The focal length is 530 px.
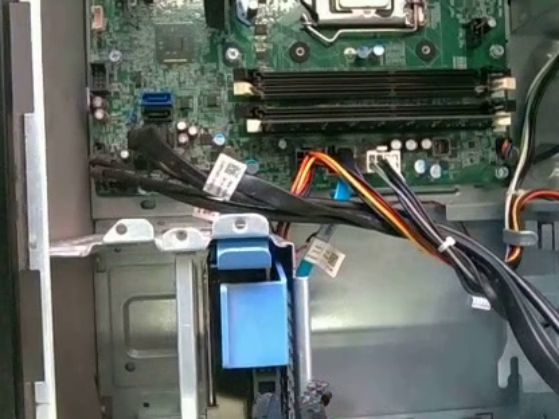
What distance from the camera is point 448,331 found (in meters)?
0.337

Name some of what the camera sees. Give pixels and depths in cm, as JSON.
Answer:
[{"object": "motherboard", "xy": [337, 15], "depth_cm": 30.7}, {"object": "blue latch", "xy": [243, 310], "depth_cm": 16.4}]

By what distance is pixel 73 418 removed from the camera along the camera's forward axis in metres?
0.237

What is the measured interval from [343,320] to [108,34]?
21.8cm

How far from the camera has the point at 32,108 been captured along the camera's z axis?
0.147 m

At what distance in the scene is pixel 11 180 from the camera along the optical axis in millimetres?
143

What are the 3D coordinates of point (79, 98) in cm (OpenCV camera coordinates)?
(-10.5, -5.8, 27.4)

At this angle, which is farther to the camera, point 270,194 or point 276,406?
point 270,194

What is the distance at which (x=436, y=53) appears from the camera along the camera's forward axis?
317 mm

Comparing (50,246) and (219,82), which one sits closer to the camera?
(50,246)

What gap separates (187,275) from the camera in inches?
6.49

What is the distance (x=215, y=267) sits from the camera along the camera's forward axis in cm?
16.7

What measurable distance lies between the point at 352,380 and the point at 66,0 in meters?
0.268

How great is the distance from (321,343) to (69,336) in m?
0.151

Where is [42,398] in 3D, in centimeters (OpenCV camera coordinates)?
(-6.7, 5.4, 14.7)

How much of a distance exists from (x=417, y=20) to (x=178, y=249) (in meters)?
0.225

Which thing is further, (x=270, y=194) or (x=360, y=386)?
(x=360, y=386)

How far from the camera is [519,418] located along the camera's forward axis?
0.328m
